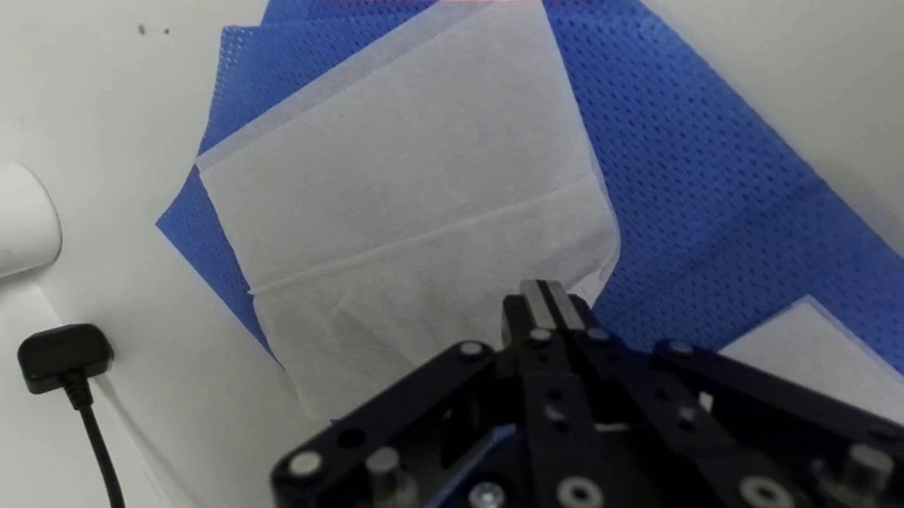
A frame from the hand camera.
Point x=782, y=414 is 0.076 m above the work surface.
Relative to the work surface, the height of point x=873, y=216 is 0.000 m.
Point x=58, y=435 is 0.042 m above the work surface.
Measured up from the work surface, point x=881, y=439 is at 0.080 m.
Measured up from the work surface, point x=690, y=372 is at 0.067 m.
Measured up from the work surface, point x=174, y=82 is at 0.000 m.
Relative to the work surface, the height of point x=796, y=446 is 0.078 m.
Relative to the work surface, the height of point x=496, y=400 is 0.082 m.
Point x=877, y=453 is 0.085 m above the work surface.
